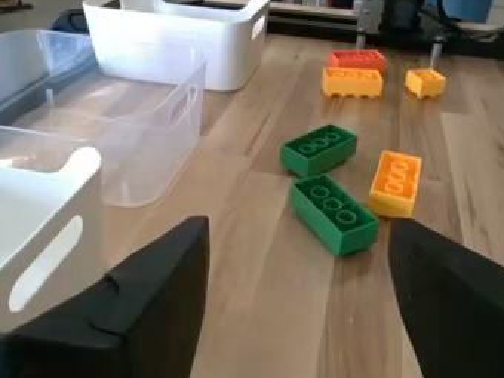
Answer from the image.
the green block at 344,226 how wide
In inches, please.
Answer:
1.4
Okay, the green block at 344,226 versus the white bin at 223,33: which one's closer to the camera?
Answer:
green block
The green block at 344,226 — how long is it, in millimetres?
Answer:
69
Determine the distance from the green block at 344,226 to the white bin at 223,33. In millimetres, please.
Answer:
272
